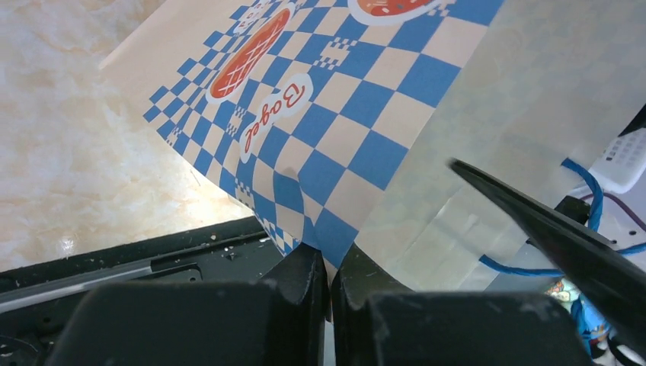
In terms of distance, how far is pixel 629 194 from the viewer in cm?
66.9

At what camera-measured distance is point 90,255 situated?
339mm

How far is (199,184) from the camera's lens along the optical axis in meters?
0.359

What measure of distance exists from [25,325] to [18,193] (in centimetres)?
13.8

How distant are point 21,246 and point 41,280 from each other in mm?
43

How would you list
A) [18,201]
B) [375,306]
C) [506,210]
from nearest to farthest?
[375,306] < [506,210] < [18,201]

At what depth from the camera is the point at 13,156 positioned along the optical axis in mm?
285

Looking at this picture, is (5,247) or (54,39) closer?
(54,39)

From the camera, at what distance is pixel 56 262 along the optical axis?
0.328 metres

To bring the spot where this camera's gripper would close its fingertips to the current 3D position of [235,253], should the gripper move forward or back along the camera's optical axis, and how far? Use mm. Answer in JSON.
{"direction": "forward", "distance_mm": 254}

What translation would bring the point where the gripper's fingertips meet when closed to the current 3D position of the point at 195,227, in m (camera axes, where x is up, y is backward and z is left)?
(-0.031, -0.225, 0.152)

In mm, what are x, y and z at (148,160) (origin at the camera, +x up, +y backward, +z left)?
(23, -331, 181)

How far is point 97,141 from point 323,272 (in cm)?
31.1

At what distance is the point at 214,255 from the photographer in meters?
0.395

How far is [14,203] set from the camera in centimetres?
29.7

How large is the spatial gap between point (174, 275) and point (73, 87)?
0.216 metres

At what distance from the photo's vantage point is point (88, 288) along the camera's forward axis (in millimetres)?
343

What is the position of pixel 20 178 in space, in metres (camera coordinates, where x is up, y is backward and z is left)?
(0.004, -0.292, 0.277)

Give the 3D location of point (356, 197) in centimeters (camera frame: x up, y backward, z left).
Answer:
(-0.4, -9.4, -0.8)

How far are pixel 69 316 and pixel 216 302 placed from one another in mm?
418

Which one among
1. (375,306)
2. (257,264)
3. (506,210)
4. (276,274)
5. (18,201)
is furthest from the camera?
(257,264)

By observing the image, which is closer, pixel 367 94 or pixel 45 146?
pixel 367 94

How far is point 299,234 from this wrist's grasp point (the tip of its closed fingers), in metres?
0.041

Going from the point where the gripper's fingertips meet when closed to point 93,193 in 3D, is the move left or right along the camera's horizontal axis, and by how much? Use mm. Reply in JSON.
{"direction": "left", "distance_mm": 231}

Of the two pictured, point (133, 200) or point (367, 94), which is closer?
point (367, 94)

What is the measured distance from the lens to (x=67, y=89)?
0.934ft
